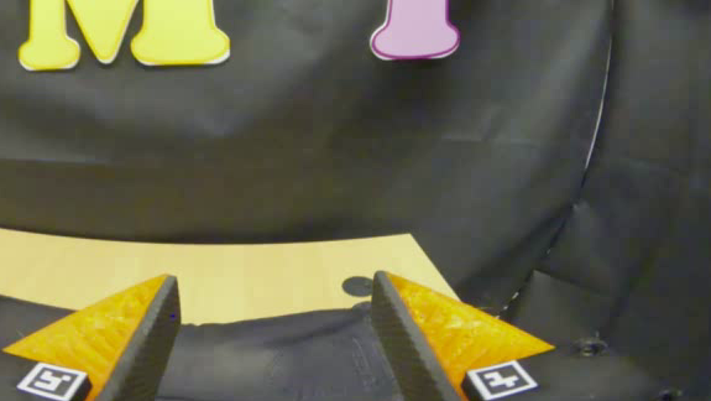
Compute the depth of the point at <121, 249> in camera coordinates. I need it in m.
Estimated at 0.612 m.
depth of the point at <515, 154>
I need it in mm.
751 mm or so.
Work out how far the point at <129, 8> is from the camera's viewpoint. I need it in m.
That's 0.428 m.
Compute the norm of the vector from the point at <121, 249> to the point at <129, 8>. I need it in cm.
roughly 46.3 cm
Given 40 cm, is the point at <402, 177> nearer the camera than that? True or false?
false
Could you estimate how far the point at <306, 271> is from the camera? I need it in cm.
64.3 cm, roughly.
